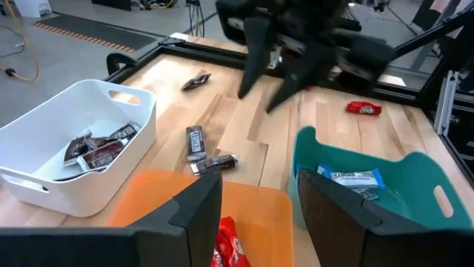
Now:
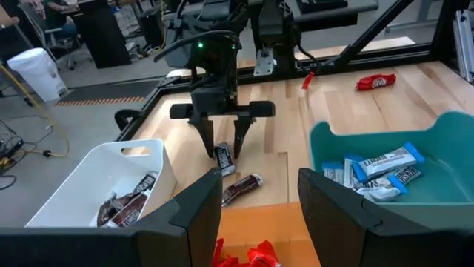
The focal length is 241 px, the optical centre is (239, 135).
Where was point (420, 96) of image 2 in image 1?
[396, 133]
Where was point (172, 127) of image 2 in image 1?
[164, 87]
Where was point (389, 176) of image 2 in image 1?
hidden
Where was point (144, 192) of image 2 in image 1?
[122, 140]
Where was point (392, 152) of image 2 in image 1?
[360, 172]
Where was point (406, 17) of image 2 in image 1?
[403, 62]
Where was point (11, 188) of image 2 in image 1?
out of view
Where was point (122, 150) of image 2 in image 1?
[110, 92]
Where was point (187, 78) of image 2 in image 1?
[191, 46]
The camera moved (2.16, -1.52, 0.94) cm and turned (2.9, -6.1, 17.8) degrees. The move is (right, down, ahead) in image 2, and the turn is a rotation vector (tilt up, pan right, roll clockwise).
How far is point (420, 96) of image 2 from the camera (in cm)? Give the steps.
Match in image 1: (396, 133)
Lens distortion: small
Corrected for the turn = (396, 133) rotated by (-2.9, 6.1, -17.8) degrees = (427, 90)
Disparity in x = 427 - 420 = 7 px, too small to triangulate
Depth by eye ≈ 47.4 cm
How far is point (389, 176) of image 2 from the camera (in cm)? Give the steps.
Match in image 1: hidden, so can't triangulate
Depth by eye ≈ 31.3 cm
